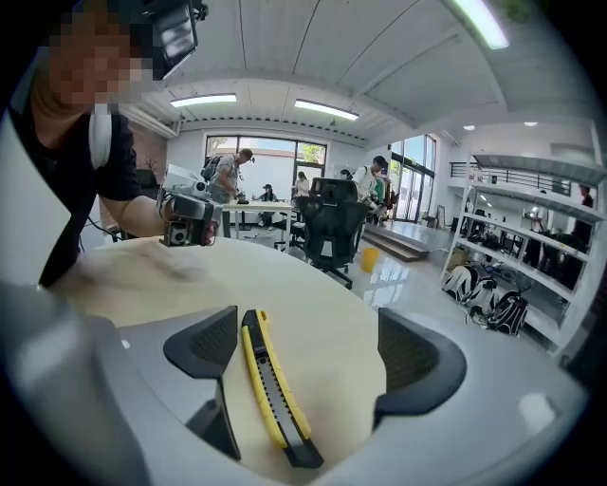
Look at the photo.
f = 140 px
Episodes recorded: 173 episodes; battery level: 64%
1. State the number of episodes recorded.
173 episodes have been recorded.
2. Let me check the distance from the yellow bin at (371, 255) to the black office chair at (332, 223). (in centimeters) Digits only.
106
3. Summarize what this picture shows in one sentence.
A wide-angle view from a gripper shows a yellow utility knife on a light table in a busy, bright room with people, chairs and shelves.
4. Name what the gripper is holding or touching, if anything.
Nothing; its jaws are open
5. Tell me which of the yellow bin at (371, 255) and the black office chair at (332, 223) is more distant from the lens.
yellow bin
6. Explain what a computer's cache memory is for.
Cache memory keeps frequently used data close to the processor so it can be reached faster than from main memory.
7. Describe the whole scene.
A yellow and black utility knife lies on a pale round table between the open jaws of a gripper, while a person with a blurred face on the left holds a device over the table. Behind them is a bright workshop or office with a black office chair, a yellow bin and several people around another table. White metal shelving stands on the right, with black and white bags near its base.
